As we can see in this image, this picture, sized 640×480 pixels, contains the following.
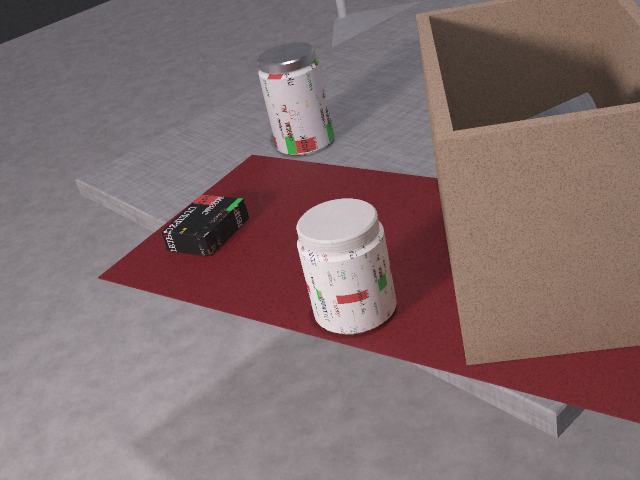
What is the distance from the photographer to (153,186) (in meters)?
1.15

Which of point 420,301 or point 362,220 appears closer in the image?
point 362,220

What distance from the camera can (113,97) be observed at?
12.444 feet

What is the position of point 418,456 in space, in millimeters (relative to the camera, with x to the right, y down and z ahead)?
(198, 434, 1654)

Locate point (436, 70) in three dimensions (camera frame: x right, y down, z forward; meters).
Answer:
(0.102, -0.148, 0.720)

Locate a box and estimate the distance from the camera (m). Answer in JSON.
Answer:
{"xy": [205, 225], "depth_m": 0.962}

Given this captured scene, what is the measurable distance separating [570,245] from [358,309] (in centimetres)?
20.7

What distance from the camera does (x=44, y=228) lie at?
9.235 ft

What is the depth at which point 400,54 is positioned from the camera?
1391mm

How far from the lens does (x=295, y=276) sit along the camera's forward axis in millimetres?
889

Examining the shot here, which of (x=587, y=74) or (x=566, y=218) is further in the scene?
(x=587, y=74)

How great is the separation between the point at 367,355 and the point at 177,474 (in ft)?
1.68

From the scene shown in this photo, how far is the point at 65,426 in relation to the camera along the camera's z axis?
193.6 cm

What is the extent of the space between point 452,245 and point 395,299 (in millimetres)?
159

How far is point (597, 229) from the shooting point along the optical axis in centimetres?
64.1

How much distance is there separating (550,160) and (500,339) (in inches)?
6.79

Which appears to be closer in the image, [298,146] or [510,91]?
[510,91]

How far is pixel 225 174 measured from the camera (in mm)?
1135
